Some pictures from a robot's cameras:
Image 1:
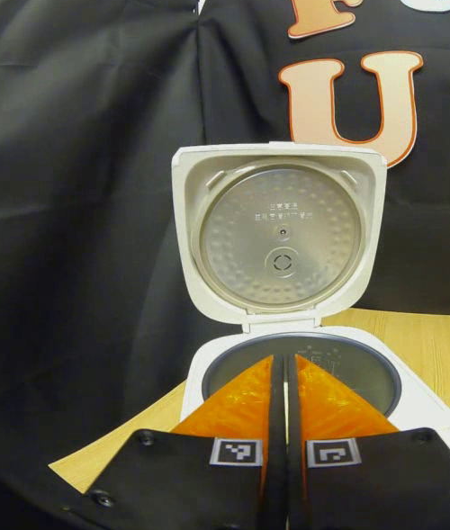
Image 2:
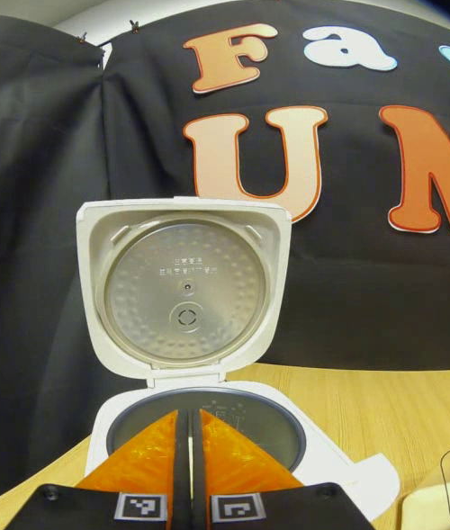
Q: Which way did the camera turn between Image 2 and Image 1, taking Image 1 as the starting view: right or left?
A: right
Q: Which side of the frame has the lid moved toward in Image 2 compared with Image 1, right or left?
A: left
